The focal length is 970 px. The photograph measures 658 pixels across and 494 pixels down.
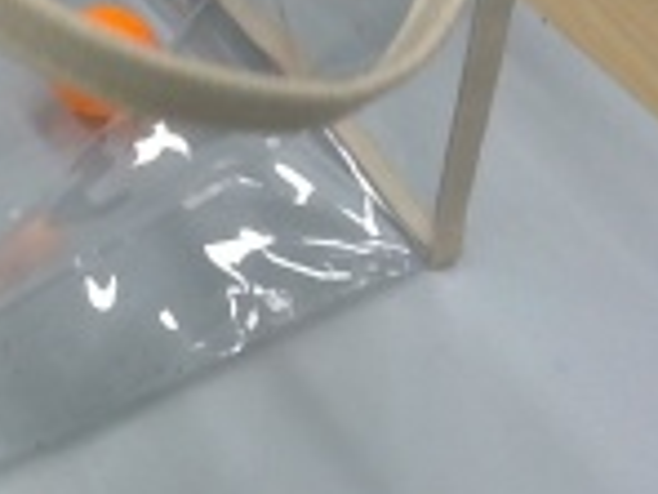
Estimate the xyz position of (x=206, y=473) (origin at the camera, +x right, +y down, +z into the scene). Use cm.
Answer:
(-3.6, 6.5, 28.0)

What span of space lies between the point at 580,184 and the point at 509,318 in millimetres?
67

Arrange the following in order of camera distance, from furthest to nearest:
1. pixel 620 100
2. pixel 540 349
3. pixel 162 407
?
pixel 620 100, pixel 540 349, pixel 162 407

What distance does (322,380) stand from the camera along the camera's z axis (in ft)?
0.99

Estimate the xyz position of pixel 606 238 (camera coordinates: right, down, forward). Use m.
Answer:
(0.094, -0.004, 0.351)

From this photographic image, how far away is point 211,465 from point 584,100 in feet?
0.68

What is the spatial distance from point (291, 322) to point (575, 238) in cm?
10.7

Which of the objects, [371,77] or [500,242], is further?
[500,242]

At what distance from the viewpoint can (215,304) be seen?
31.2 centimetres

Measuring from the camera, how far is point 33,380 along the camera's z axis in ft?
0.94

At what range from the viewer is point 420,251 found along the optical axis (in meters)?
0.34

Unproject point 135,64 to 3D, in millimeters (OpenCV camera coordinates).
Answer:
(-24, -23, 117)

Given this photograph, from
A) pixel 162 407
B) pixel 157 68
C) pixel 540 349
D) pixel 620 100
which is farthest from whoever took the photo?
pixel 620 100

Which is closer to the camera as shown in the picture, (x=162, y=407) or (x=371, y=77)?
(x=371, y=77)

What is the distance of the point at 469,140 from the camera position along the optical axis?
11.56 inches

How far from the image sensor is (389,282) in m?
0.33

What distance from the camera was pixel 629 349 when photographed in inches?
12.85

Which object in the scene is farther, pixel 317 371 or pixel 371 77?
pixel 317 371

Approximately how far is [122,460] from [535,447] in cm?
12.3

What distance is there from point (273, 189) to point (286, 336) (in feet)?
0.19

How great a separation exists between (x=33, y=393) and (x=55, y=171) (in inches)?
3.35

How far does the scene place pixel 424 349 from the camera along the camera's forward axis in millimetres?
315

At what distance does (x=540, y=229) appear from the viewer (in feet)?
1.15
